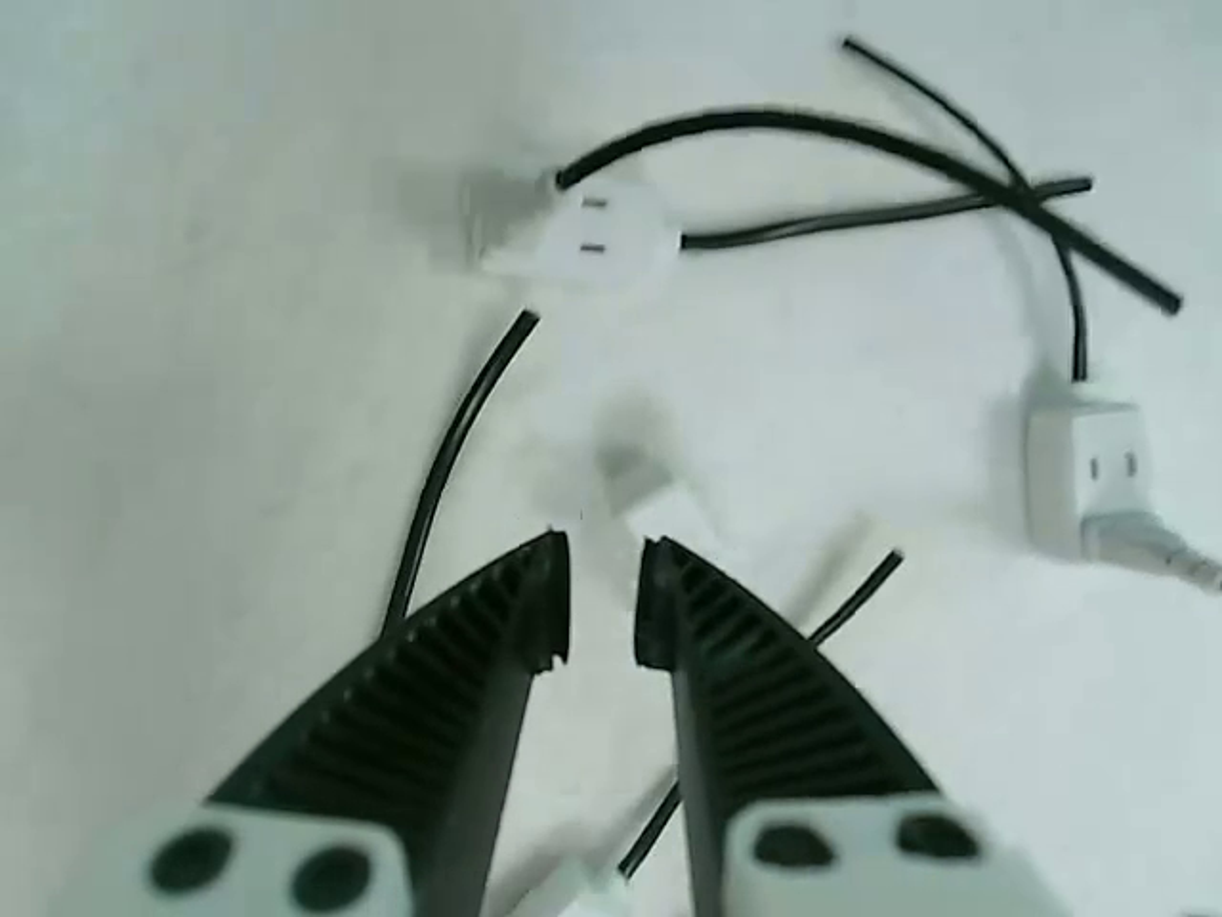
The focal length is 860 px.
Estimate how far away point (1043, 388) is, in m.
0.274
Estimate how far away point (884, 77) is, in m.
0.260
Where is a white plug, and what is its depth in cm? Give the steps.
Pixel: (1089, 453)
Opposite edges: (1117, 565), (1135, 405)
Apparent span = √((1135 - 1117)² + (565 - 405)²) = 161 px
Real span ≈ 5.0 cm
Distance = focal length · real span / apparent span = 860 · 5.0 / 161 = 26.7 cm
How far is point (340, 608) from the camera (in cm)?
24.3
